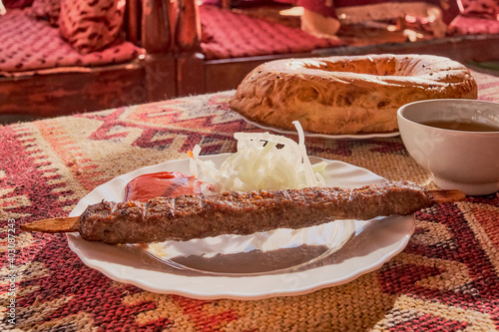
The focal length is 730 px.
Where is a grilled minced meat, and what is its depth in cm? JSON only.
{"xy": [245, 211], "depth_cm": 42.9}
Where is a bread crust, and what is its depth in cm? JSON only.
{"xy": [347, 90], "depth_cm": 66.0}
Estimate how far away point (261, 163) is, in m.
0.531
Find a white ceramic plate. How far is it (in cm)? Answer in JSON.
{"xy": [249, 285], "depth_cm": 39.5}
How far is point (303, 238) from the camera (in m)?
0.455
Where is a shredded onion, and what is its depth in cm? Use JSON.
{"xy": [260, 165], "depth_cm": 53.0}
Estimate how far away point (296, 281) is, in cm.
39.9
